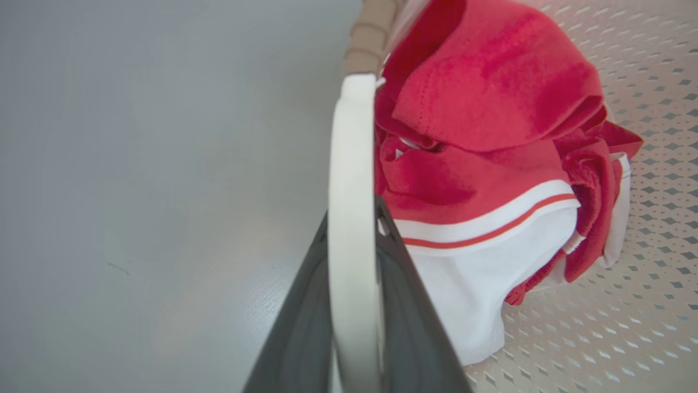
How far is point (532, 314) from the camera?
214 millimetres

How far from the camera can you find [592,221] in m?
0.176

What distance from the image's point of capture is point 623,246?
217mm

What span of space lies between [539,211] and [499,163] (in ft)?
0.095

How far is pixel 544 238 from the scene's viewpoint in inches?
5.13

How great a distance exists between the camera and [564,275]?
21.3 centimetres

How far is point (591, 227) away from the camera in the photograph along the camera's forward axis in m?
0.184

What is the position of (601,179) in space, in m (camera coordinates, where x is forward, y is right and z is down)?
(0.171, 0.169, -0.005)

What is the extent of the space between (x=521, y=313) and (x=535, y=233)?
0.133m

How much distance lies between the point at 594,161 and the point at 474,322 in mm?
135

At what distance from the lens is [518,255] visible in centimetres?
12.8

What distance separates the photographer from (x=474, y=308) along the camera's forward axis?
0.130 meters

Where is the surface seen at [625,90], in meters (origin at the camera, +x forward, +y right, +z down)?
(0.196, 0.216, -0.076)

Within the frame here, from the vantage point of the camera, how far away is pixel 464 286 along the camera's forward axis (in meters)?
0.127

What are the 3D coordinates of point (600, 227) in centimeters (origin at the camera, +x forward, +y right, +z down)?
(18.3, 18.0, 2.9)
